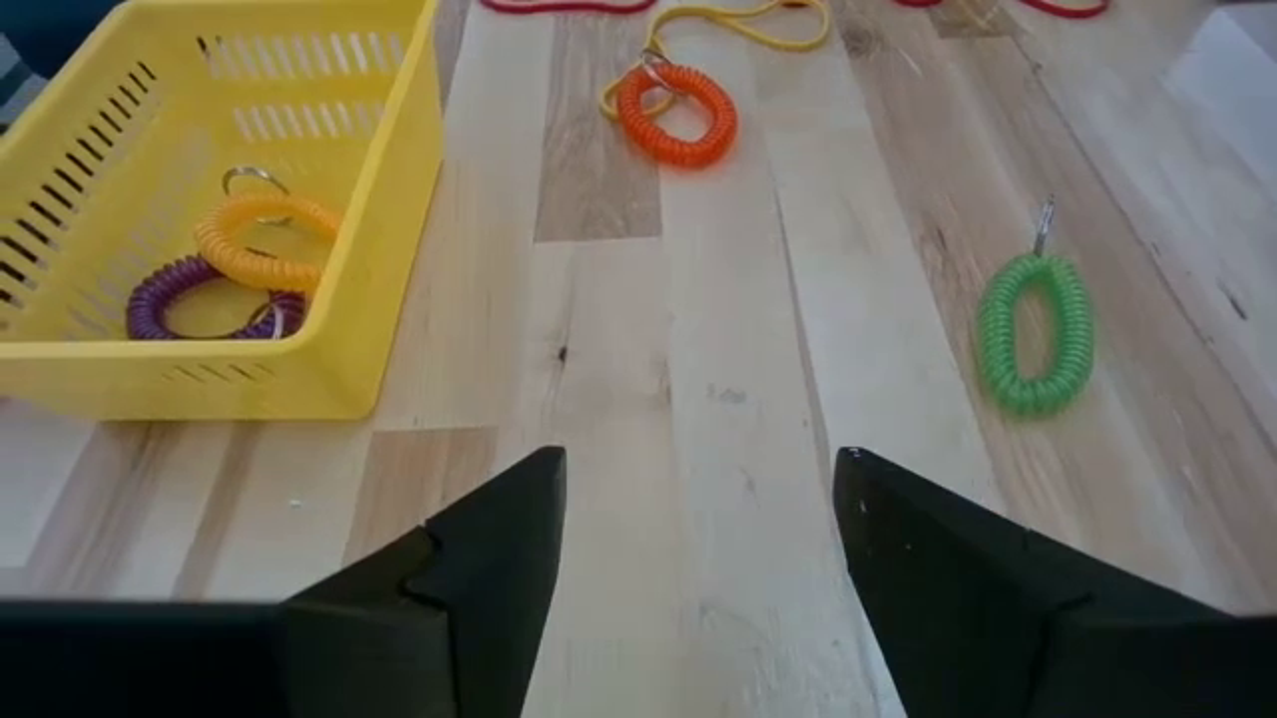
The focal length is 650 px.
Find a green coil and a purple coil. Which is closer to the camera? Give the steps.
Green coil: pixel (1034, 397), depth: about 18.6 cm
Purple coil: pixel (188, 272), depth: about 21.4 cm
Depths: 18.6 < 21.4
Closer: green coil
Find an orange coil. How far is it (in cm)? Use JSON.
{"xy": [699, 152], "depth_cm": 24.7}
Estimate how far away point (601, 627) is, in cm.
16.0
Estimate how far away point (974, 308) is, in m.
0.209
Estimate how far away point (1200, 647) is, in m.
0.044
